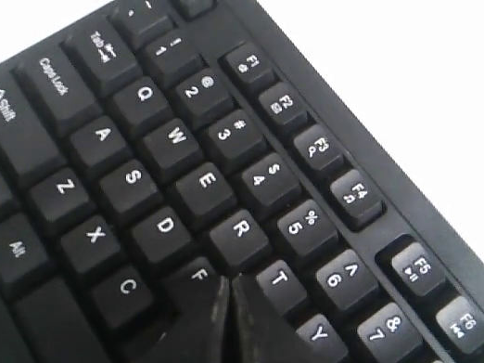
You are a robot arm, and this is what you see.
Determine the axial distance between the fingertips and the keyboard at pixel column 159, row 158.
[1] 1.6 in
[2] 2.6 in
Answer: 1
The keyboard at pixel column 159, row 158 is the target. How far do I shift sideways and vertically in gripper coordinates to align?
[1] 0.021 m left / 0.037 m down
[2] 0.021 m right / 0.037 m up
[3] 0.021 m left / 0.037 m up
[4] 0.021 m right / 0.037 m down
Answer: 3
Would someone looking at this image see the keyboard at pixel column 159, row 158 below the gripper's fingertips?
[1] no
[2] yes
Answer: 1
